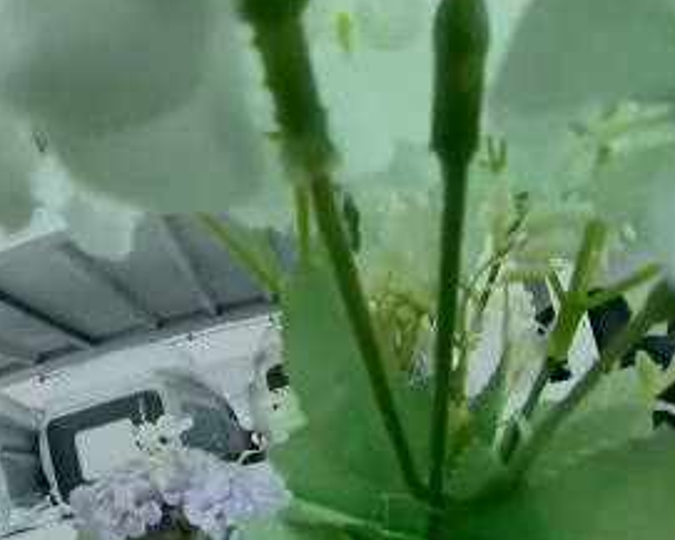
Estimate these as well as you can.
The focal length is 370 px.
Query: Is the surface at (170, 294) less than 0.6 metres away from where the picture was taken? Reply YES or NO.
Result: NO.
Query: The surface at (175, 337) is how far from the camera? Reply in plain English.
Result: The surface at (175, 337) lies at roughly 1.05 metres from the camera.
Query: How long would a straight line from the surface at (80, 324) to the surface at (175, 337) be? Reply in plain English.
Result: The distance separating the surface at (80, 324) and the surface at (175, 337) is roughly 0.25 metres.
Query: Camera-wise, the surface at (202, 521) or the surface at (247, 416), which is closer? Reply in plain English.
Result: For the surface at (202, 521) versus the surface at (247, 416), closer to the camera is the surface at (202, 521).
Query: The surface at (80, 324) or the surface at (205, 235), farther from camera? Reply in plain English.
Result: Depth comparison of the surface at (80, 324) and the surface at (205, 235): the farther is the surface at (80, 324).
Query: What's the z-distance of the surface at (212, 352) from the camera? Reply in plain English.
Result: Measured from the camera, the surface at (212, 352) is 1.06 metres away.
